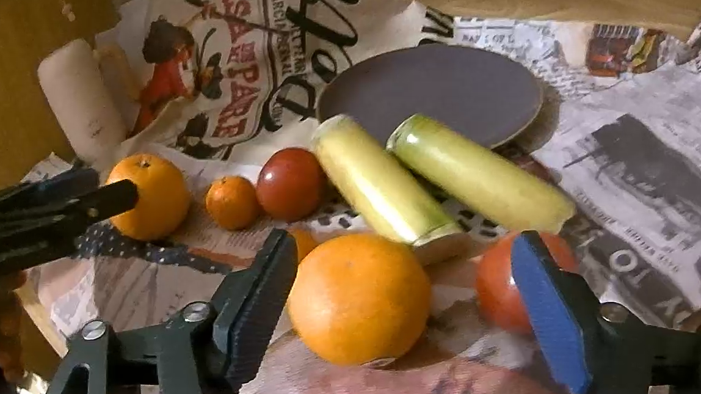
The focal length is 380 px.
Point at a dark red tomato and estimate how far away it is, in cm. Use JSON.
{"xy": [292, 181], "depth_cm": 22.6}
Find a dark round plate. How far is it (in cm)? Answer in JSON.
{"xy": [475, 90], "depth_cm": 33.9}
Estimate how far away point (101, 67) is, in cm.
35.1
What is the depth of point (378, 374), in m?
0.145
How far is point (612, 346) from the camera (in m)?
0.061
